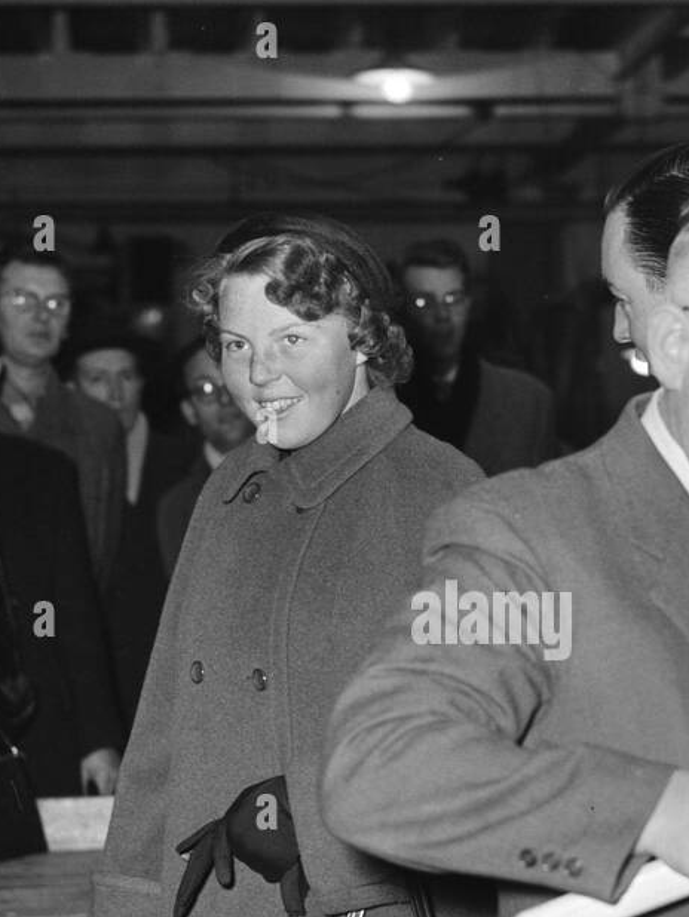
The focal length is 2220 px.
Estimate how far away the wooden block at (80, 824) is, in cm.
421.9
